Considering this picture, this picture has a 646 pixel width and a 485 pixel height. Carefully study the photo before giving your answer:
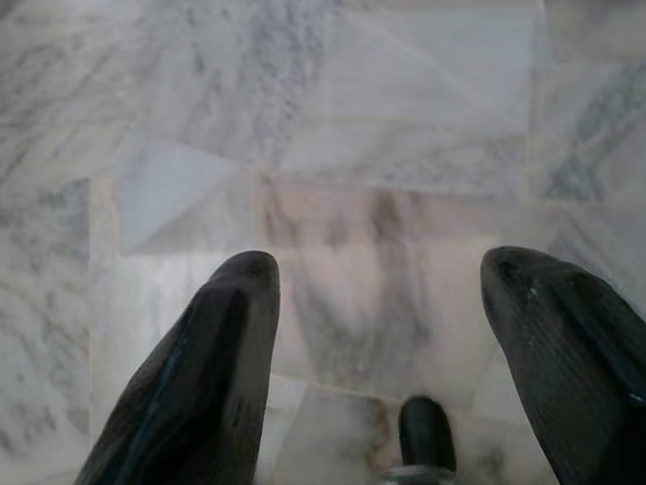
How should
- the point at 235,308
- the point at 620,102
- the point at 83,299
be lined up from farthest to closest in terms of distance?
the point at 83,299 → the point at 620,102 → the point at 235,308

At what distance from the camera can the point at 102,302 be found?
0.813 m

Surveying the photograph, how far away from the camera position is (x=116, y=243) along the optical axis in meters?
0.826

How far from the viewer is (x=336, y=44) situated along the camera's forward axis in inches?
31.47

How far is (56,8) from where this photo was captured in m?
0.949

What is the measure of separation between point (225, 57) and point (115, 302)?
0.495 metres

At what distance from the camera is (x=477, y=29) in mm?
782

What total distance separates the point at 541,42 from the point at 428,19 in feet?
0.654

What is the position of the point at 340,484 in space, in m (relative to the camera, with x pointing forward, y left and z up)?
(0.668, -0.026, -0.364)

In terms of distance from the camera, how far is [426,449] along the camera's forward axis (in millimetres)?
600

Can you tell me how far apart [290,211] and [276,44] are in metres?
0.321

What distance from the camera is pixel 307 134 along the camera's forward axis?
771 millimetres

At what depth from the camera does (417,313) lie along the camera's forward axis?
2.230ft

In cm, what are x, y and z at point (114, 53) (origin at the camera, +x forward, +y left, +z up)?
(89.7, 42.1, 38.2)

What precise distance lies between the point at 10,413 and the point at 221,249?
1.689 ft

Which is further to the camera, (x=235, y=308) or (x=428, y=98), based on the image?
(x=428, y=98)

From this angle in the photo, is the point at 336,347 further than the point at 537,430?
Yes

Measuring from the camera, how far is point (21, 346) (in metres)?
0.848

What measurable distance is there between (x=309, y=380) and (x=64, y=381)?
0.463 metres

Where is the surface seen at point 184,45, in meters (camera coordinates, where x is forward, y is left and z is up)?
(0.862, 0.269, 0.382)

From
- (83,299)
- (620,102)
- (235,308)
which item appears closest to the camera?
(235,308)

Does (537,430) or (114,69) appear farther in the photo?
(114,69)

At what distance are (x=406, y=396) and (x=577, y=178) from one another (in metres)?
0.418
